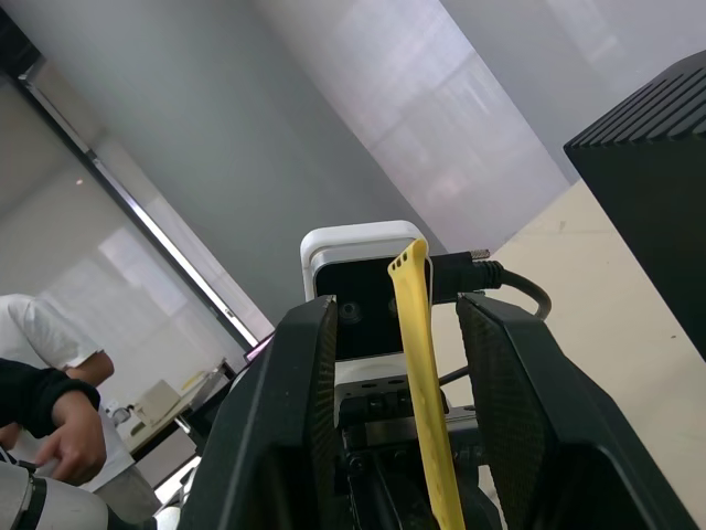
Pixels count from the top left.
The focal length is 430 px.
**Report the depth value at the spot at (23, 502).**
34.1 centimetres

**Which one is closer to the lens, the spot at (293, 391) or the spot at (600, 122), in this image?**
the spot at (293, 391)

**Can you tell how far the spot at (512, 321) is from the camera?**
7.5 centimetres

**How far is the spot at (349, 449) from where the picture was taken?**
14.0 centimetres

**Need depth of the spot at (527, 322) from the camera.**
7.5 centimetres

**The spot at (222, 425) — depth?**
6.1 centimetres

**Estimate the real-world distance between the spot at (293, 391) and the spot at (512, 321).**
3.9 centimetres

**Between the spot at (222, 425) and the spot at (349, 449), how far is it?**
8.9 centimetres

